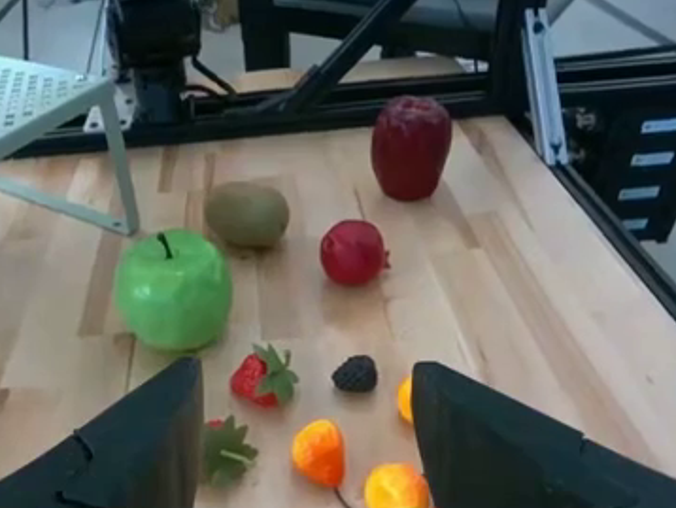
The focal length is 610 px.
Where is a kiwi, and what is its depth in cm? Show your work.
Position in the image: (248, 214)
Endpoints: (204, 215), (289, 215)
Apparent size = 289 − 204 = 85 px
True size ≈ 6.7 cm
Distance from the camera = focal length × true size / apparent size = 610 × 6.7 / 85 = 48.1 cm
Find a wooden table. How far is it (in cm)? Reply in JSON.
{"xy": [4, 337], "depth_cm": 43.8}
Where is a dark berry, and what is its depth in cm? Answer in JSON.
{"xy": [355, 376], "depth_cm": 36.7}
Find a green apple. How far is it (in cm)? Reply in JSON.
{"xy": [174, 287], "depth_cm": 37.6}
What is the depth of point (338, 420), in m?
0.36
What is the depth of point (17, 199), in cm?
58.5
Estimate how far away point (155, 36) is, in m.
0.57
